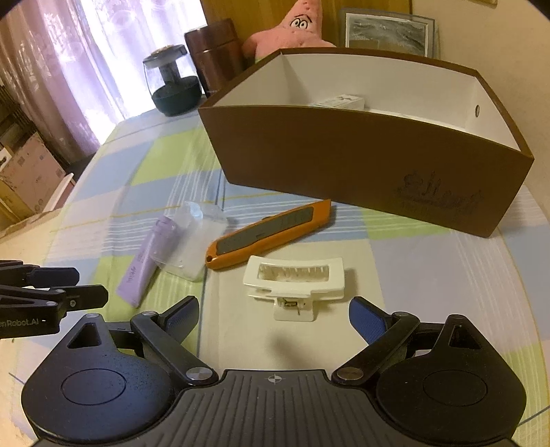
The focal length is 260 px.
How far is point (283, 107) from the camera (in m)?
0.21
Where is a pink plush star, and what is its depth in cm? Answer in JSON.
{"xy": [299, 23], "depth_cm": 39.8}
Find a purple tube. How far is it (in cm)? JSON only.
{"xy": [148, 259], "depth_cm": 26.7}
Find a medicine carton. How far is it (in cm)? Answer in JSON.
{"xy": [341, 101], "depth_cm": 33.5}
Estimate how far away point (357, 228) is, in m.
0.26
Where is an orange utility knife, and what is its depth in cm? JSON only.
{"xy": [268, 239], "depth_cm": 25.5}
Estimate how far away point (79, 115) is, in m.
1.26
